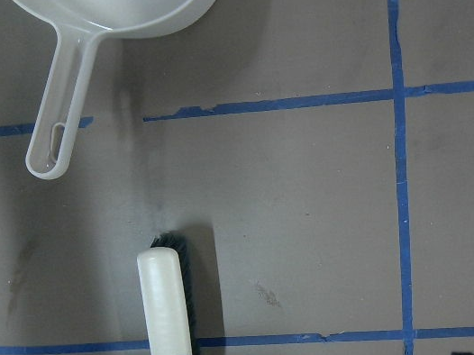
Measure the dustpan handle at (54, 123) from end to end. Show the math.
Real size: about 13.1 cm
Edge pixels: (41, 178), (79, 29)
Size in the image = sqrt((79 - 41)^2 + (178 - 29)^2) = 154 px
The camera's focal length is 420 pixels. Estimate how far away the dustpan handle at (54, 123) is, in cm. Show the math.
Depth = focal length * real size / size in the image = 420 * 13.1 / 154 = 35.7 cm
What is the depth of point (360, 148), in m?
0.403
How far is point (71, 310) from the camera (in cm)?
45.0
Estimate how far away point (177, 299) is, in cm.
38.8
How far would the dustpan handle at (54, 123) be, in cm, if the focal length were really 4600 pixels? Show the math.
Depth = focal length * real size / size in the image = 4600 * 13.1 / 154 = 391.3 cm
